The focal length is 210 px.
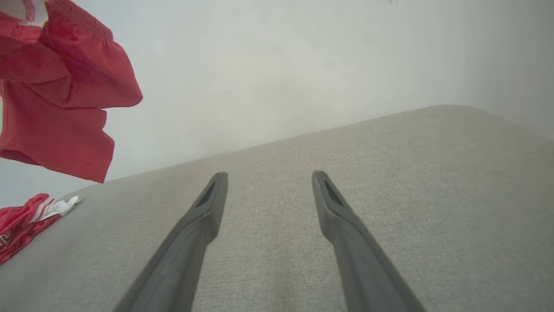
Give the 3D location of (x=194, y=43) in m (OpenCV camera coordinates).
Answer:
(-0.203, -0.314, 0.511)

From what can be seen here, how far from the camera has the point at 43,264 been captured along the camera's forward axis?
1.007 feet

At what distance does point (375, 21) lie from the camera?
47.0cm

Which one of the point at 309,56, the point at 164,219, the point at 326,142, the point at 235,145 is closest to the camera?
the point at 164,219

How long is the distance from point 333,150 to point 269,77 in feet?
0.99

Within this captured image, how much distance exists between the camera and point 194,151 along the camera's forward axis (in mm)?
666

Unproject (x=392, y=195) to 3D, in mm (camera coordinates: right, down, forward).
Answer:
(133, 27, 242)

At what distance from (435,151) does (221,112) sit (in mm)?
508

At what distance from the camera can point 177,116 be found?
0.61 meters

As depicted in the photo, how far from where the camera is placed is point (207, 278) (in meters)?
0.22

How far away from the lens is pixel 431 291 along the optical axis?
160 millimetres

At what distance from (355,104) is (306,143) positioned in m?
0.26

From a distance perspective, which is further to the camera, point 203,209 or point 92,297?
point 92,297

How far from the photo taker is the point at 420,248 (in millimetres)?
186

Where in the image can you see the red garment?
(56, 99)

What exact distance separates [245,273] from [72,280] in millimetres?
248

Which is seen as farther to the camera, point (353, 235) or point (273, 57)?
point (273, 57)

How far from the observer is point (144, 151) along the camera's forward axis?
0.67 metres
